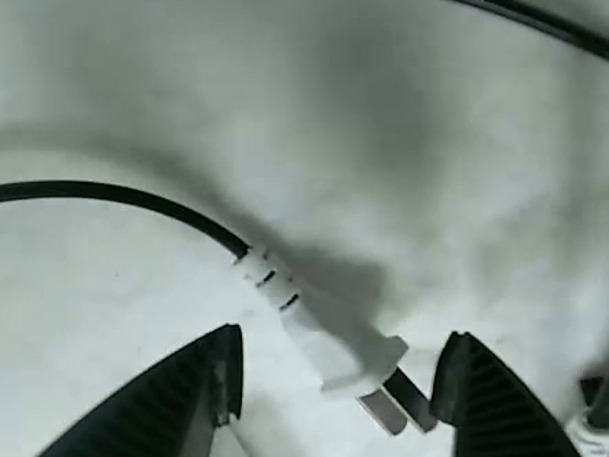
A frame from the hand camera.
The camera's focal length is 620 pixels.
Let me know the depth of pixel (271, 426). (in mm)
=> 170 millimetres
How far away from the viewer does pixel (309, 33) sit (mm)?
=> 119 millimetres
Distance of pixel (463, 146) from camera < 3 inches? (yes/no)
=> no
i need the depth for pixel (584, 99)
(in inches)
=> 5.0 inches
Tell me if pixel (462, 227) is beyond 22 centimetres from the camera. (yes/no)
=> no
